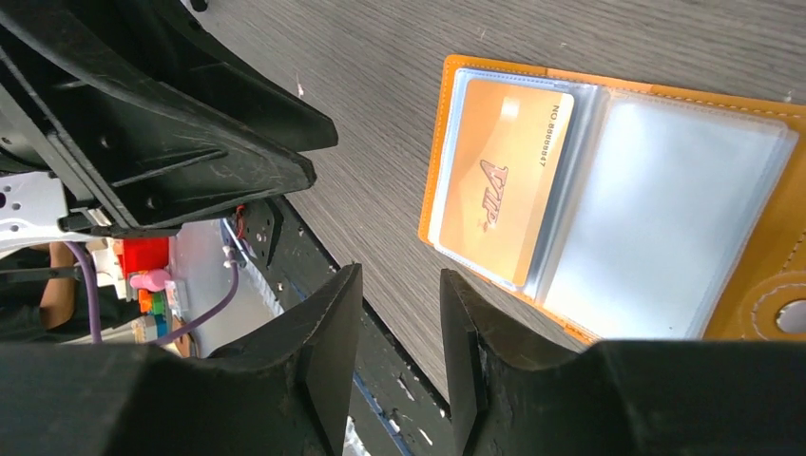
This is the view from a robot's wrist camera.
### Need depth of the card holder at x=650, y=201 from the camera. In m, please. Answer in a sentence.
The range from the camera to the card holder at x=650, y=201 is 0.141 metres.

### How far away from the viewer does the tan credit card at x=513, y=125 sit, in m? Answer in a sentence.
The distance from the camera to the tan credit card at x=513, y=125 is 0.179 metres.

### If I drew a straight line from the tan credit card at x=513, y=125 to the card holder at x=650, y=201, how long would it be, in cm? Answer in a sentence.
Taking depth into account, the tan credit card at x=513, y=125 and the card holder at x=650, y=201 are 6.4 centimetres apart.

